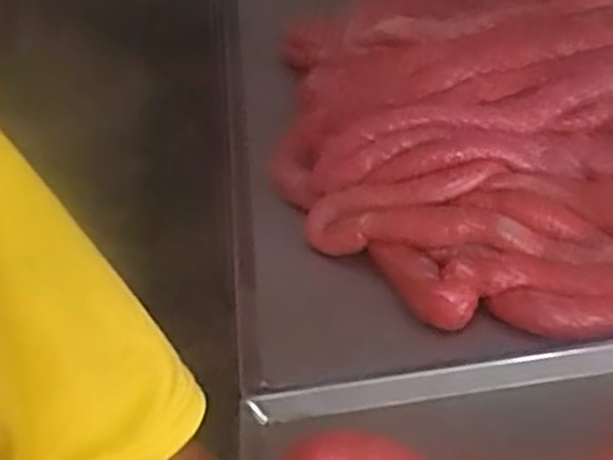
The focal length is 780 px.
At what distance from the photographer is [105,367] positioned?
0.344 meters

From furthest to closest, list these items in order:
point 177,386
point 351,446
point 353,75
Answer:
1. point 353,75
2. point 351,446
3. point 177,386

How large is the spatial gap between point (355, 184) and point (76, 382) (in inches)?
16.25

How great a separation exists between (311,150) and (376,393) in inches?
11.43

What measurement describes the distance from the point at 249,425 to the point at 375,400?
92mm

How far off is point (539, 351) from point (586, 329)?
43mm

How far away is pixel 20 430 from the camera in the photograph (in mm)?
321

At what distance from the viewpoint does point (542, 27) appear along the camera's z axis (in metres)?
0.798

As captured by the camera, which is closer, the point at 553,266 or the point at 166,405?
the point at 166,405

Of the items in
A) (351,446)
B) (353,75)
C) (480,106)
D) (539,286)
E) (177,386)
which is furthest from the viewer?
(353,75)

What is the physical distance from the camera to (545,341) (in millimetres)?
575

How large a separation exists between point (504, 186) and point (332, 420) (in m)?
0.258

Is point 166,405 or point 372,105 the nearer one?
point 166,405

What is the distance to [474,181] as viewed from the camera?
0.663m

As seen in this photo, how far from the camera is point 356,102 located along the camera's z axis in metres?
0.775

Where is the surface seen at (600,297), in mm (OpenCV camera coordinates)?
(233, 53, 592)

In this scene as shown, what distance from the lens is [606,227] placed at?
2.107ft

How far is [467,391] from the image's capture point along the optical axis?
1.822ft

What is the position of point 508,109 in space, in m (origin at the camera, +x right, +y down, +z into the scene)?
(0.190, -0.113, 0.724)

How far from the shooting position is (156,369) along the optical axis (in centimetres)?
36.3

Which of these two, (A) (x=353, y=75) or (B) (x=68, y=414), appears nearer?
(B) (x=68, y=414)

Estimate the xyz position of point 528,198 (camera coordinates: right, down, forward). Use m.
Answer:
(0.193, -0.028, 0.661)

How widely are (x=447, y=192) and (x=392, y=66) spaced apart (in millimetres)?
184
